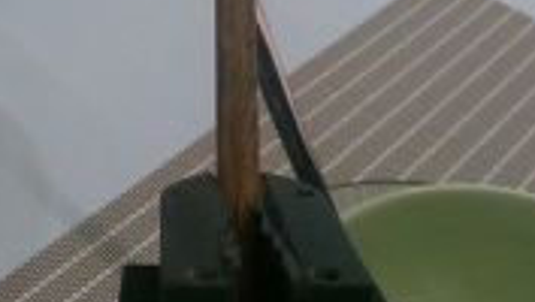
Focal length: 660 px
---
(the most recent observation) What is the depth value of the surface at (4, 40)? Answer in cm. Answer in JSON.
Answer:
{"answer_cm": 32.4}
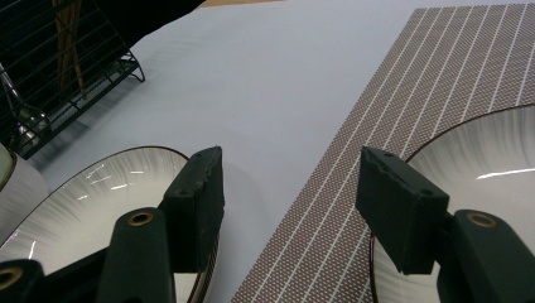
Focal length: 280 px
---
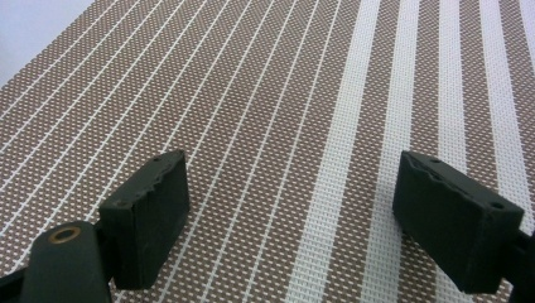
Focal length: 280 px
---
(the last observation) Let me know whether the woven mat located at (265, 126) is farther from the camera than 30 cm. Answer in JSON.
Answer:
{"answer": false}
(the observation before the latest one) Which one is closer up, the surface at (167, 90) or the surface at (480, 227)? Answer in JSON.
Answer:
{"answer": "surface at (480, 227)"}
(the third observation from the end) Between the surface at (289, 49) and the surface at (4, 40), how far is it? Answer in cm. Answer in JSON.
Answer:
{"answer_cm": 14.5}
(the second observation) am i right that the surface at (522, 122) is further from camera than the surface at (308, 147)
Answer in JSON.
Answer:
{"answer": false}
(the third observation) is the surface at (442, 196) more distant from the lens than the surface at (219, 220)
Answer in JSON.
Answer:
{"answer": false}
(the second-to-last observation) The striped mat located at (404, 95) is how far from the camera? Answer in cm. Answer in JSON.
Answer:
{"answer_cm": 22.0}
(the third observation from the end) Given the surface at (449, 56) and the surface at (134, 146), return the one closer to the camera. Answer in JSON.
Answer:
{"answer": "surface at (134, 146)"}
